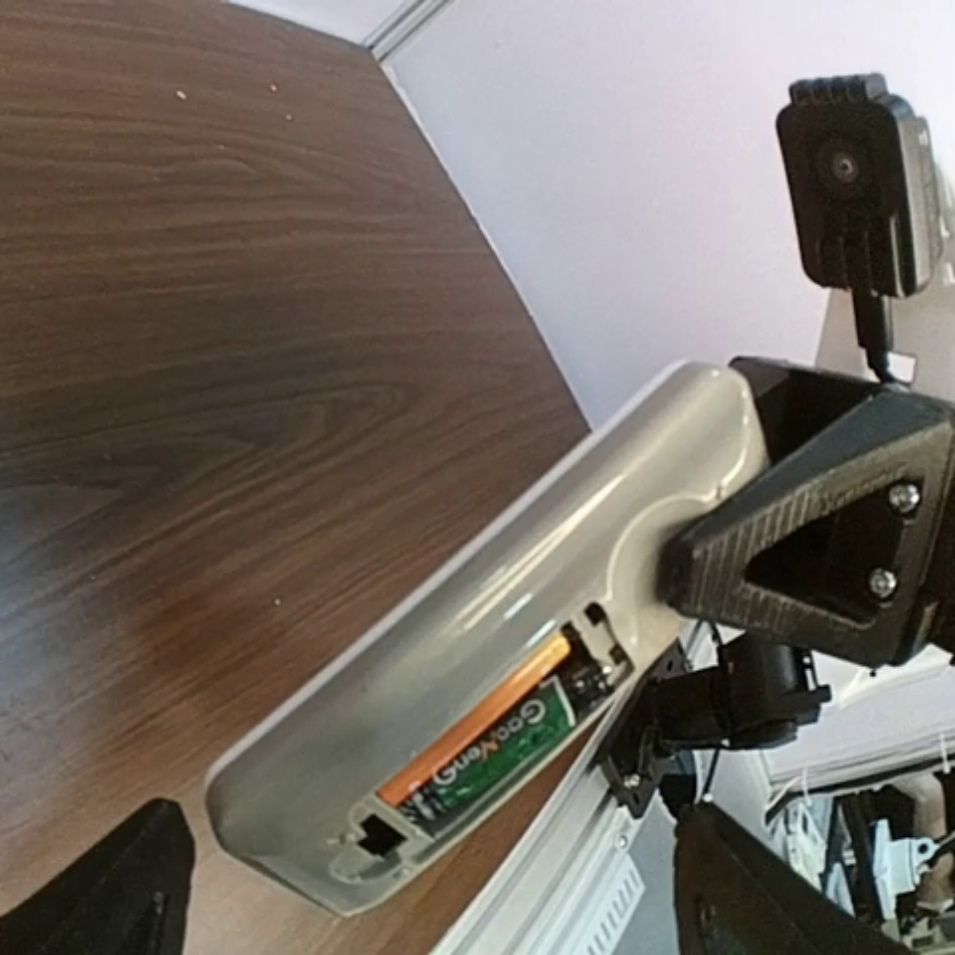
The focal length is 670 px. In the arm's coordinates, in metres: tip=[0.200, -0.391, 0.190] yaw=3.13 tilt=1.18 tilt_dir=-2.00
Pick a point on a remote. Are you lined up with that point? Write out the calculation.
Remote: pixel (468, 599)
Spot straight below the gripper: (359, 847)
Gap right in the picture: about -0.002 m
Gap up in the picture: about 0.038 m
Picture right, in the arm's axes = (cos(yaw), sin(yaw)) = (cos(3.13), sin(3.13)) = (-1.000, 0.012)
Picture up, in the arm's axes = (-sin(yaw), cos(yaw)) = (-0.012, -1.000)
Move = gap right * picture right + gap up * picture up = -0.002 * (-1.000, 0.012) + 0.038 * (-0.012, -1.000) = (0.002, -0.038) m
Goal = tip + move = (0.200, -0.391) + (0.002, -0.038) = (0.202, -0.429) m
Length of the move = sqrt(0.002^2 + (-0.038)^2) = 0.038 m
Lined up (within 0.02 m)? 0.038 >= 0.02, so no
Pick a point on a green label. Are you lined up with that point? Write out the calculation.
Green label: pixel (528, 739)
Spot straight below the gripper: (359, 847)
Gap right in the picture: about 0.020 m
Gap up in the picture: about 0.019 m
Picture right, in the arm's axes = (cos(yaw), sin(yaw)) = (cos(3.13), sin(3.13)) = (-1.000, 0.012)
Picture up, in the arm's axes = (-sin(yaw), cos(yaw)) = (-0.012, -1.000)
Move = gap right * picture right + gap up * picture up = 0.020 * (-1.000, 0.012) + 0.019 * (-0.012, -1.000) = (-0.020, -0.019) m
Goal = tip + move = (0.200, -0.391) + (-0.020, -0.019) = (0.180, -0.410) m
Length of the move = sqrt((-0.020)^2 + (-0.019)^2) = 0.028 m
Lined up (within 0.02 m)? 0.028 >= 0.02, so no
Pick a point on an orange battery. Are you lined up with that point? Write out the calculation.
Orange battery: pixel (472, 731)
Spot straight below the gripper: (359, 847)
Gap right in the picture: about 0.008 m
Gap up in the picture: about 0.020 m
Picture right, in the arm's axes = (cos(yaw), sin(yaw)) = (cos(3.13), sin(3.13)) = (-1.000, 0.012)
Picture up, in the arm's axes = (-sin(yaw), cos(yaw)) = (-0.012, -1.000)
Move = gap right * picture right + gap up * picture up = 0.008 * (-1.000, 0.012) + 0.020 * (-0.012, -1.000) = (-0.008, -0.020) m
Goal = tip + move = (0.200, -0.391) + (-0.008, -0.020) = (0.192, -0.411) m
Length of the move = sqrt((-0.008)^2 + (-0.020)^2) = 0.022 m
Lined up (within 0.02 m)? 0.022 >= 0.02, so no
